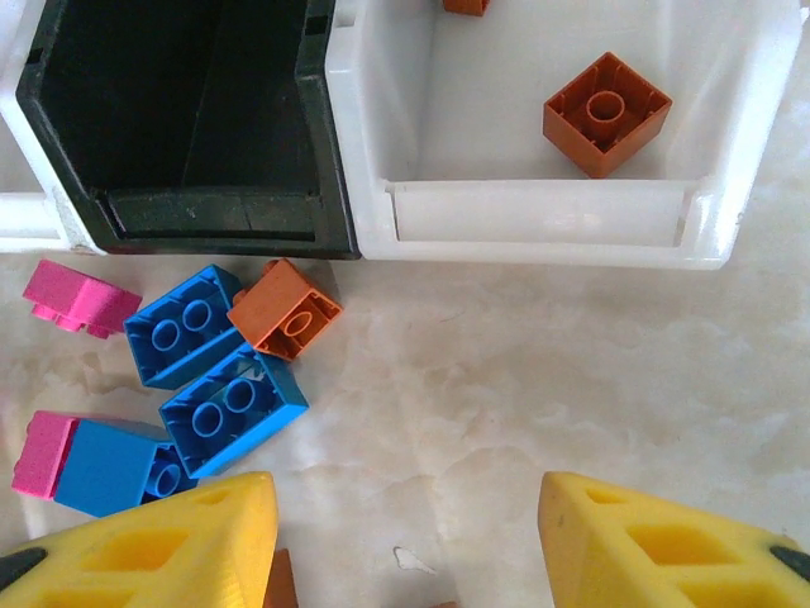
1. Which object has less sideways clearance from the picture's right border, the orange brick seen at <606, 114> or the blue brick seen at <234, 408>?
The orange brick.
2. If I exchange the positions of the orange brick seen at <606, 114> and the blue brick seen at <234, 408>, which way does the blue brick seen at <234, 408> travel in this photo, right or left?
Right.
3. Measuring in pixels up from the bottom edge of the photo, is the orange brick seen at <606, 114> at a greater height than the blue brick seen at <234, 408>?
Yes.
